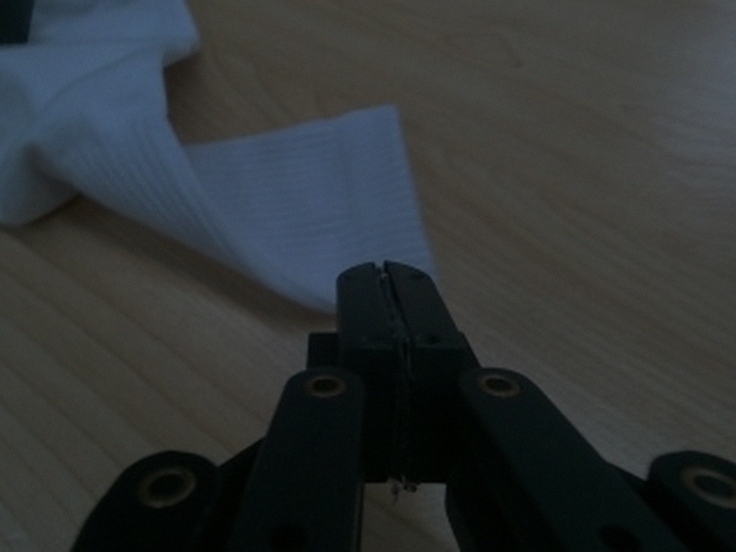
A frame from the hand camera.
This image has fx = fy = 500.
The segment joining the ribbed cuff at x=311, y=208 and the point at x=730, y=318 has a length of 0.12 meters.
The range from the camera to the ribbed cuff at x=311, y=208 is 0.15 meters.
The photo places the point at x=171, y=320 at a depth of 0.14 meters.
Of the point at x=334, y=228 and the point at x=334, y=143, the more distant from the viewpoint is the point at x=334, y=143.
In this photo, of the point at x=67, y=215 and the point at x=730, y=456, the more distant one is the point at x=67, y=215.
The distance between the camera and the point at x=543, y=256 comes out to 0.15 meters.
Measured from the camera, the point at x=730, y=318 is 0.14 meters away.
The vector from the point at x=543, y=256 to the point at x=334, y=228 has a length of 0.06 meters.
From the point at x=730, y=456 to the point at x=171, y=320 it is 0.15 meters.
